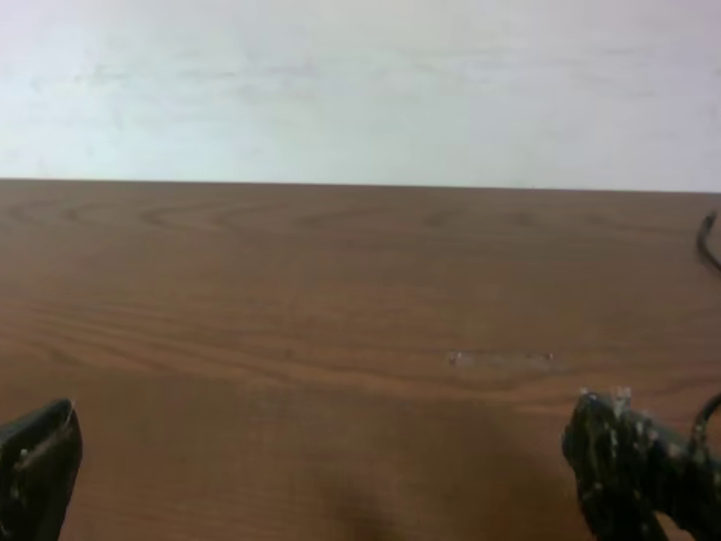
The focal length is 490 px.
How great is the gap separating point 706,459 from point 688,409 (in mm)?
292

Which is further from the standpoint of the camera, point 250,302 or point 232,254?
point 232,254

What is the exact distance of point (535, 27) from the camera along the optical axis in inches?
19.78

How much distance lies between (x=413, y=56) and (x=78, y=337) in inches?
16.95

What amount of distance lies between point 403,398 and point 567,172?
0.378 m

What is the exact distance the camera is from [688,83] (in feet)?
1.684

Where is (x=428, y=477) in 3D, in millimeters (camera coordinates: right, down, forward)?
(37, 114, 274)

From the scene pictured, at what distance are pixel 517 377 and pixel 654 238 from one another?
0.244m

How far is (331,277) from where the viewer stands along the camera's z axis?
0.440 meters

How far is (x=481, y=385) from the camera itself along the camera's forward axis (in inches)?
12.99

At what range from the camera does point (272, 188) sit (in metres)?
0.605

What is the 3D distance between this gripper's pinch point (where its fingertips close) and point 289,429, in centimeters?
21.9

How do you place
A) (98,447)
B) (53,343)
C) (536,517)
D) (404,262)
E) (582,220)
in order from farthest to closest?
1. (582,220)
2. (404,262)
3. (53,343)
4. (98,447)
5. (536,517)

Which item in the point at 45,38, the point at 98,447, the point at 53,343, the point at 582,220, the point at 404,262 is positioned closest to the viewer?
the point at 98,447

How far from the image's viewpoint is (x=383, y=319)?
1.273 feet

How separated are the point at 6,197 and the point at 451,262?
0.587 metres

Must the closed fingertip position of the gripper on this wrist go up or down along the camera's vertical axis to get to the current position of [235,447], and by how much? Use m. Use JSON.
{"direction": "down", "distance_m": 0.073}

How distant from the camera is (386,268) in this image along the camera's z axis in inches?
17.71

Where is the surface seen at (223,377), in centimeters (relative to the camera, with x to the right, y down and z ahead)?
(-9.7, 7.6, 33.7)

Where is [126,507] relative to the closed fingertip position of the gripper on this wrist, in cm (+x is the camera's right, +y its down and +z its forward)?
(-11.9, 9.6, 16.2)

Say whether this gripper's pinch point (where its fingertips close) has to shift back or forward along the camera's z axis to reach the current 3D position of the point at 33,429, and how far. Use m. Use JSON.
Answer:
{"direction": "back", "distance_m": 0.018}

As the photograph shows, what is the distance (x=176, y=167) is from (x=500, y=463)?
1.763 feet

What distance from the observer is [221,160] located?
61.7 cm

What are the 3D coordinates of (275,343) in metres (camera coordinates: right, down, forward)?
(-0.065, 0.055, 0.367)

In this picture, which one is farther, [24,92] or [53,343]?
[24,92]

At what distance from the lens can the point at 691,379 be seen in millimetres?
333
